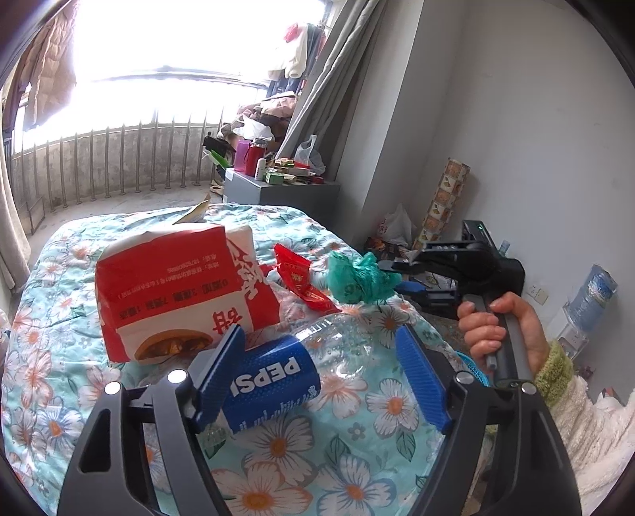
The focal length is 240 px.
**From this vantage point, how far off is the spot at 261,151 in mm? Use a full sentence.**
The z-distance from the camera to the spot at 261,151 is 1068 millimetres.

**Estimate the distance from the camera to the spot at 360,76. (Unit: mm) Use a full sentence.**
The range from the camera to the spot at 360,76 is 1178 millimetres.

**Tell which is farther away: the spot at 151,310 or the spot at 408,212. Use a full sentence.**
Comparing the spot at 151,310 with the spot at 408,212, the object at greater depth is the spot at 408,212.

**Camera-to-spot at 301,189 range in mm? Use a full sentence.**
Relative to the camera, the spot at 301,189 sits at a depth of 1166 millimetres.

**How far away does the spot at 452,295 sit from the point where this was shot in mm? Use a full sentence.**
The spot at 452,295 sits 281 millimetres from the camera.

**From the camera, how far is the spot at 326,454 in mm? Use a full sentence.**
The depth of the spot at 326,454 is 163 millimetres.

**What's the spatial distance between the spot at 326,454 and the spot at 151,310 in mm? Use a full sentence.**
The straight-line distance between the spot at 326,454 and the spot at 151,310 is 182 millimetres.

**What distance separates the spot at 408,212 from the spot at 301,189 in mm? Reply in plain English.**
Straight-line distance, the spot at 408,212 to the spot at 301,189: 1008 millimetres.

